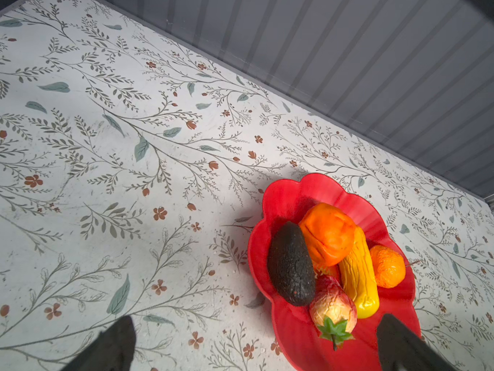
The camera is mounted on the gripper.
Operator: Teleop here, how wide is the round orange at (x=387, y=260) so I can set the jaws? Measure in inches.
Robot: approximately 1.7 inches
Operator: I'd like the distance from the camera to the fruit bowl at (x=351, y=363). Measure in inches.
Robot: approximately 10.7 inches
Operator: Depth of the round orange at (x=387, y=260) from the viewer? Measure in inches.
Robot: approximately 13.0 inches
